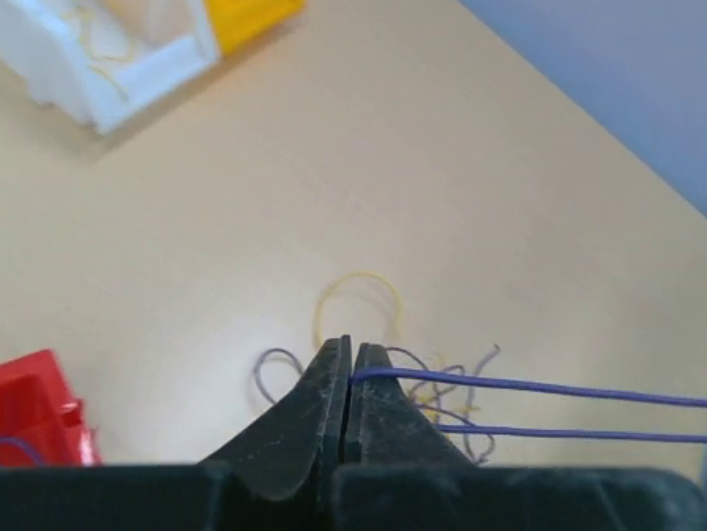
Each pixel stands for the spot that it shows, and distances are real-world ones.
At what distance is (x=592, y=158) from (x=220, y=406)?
49.2 cm

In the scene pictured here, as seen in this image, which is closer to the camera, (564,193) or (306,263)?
(306,263)

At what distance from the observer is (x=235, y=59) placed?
524 mm

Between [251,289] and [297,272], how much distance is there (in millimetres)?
37

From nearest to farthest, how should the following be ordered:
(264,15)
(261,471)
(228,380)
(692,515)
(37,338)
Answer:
(692,515), (261,471), (37,338), (228,380), (264,15)

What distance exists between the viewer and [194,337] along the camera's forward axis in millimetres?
389

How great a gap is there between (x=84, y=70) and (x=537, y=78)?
498 millimetres

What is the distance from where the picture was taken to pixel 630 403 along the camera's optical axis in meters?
0.508

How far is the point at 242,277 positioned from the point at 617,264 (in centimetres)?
37.5

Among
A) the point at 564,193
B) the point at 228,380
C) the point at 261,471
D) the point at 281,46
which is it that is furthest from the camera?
the point at 564,193

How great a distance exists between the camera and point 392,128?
1.834 ft

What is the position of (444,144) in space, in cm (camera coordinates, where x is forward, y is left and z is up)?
(57.6, -8.5, 11.2)

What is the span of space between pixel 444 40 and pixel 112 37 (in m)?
0.341

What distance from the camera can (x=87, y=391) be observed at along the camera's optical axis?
1.145 ft

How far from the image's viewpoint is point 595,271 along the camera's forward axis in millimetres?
575

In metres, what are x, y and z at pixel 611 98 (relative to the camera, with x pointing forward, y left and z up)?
(0.715, -0.303, 0.195)

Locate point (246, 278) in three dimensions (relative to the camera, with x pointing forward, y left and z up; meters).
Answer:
(0.425, 0.072, -0.009)

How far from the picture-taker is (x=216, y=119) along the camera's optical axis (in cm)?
48.3

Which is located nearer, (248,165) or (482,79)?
(248,165)

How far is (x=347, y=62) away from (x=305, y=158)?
0.135 meters

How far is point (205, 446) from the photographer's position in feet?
1.177

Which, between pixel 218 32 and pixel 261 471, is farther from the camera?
pixel 218 32

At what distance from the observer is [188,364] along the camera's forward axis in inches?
14.94
